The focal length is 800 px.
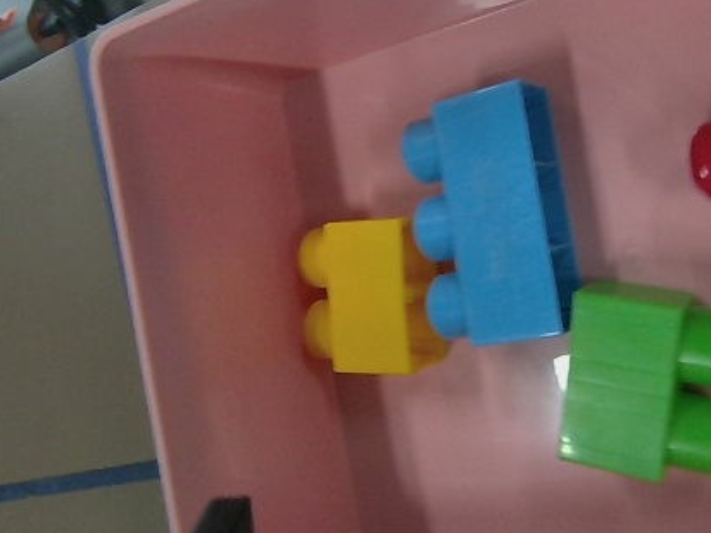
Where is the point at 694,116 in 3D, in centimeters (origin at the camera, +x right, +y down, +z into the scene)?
(12.5, -5.5, 28.4)

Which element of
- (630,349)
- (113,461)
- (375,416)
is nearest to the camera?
(630,349)

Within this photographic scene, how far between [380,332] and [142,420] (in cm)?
19.0

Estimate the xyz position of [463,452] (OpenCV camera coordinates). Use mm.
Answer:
(47, 81, 350)

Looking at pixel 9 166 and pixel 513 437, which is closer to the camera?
pixel 513 437

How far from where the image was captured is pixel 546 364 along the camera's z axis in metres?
0.326

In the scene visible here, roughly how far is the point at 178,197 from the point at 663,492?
8.75 inches

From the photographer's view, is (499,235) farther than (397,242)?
No

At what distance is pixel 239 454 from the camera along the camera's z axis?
33.1 centimetres

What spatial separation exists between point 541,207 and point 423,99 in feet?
0.272

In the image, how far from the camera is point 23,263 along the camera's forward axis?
0.496 m

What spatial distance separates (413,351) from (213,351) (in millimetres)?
80

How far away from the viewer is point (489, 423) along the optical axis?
1.123ft

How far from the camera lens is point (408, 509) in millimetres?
368

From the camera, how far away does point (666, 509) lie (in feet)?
1.007

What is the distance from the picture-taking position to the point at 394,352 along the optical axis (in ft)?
1.068

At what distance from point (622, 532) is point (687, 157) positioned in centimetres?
15.1

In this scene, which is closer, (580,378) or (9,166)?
(580,378)

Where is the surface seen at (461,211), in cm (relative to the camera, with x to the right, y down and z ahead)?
(4.0, -2.1, 30.2)

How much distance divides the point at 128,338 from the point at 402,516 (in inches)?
7.26

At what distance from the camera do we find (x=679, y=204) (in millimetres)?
291

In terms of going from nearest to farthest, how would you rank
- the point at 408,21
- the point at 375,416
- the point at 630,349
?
the point at 630,349, the point at 408,21, the point at 375,416

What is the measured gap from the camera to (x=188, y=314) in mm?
321
